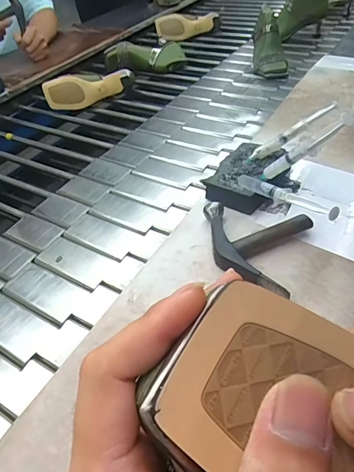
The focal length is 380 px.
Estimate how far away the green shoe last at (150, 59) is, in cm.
109.7
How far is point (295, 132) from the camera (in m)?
0.55
